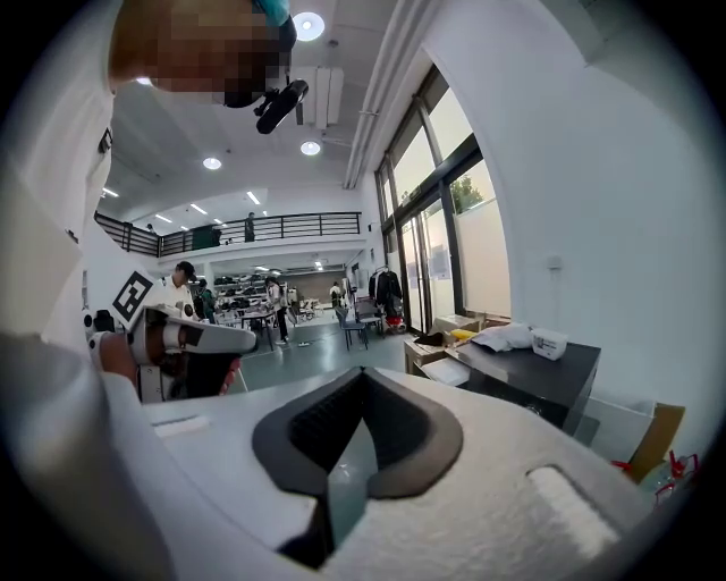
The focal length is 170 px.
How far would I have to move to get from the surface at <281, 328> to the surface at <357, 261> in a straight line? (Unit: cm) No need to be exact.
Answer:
327 cm
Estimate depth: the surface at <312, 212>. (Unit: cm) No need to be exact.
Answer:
521 cm from the camera.
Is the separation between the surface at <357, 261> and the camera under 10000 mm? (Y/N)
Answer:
Y
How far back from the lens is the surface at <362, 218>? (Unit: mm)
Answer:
Its depth is about 5240 mm.
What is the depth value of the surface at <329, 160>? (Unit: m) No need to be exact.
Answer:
Maybe 4.68 m.
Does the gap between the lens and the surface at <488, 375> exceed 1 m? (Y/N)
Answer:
N
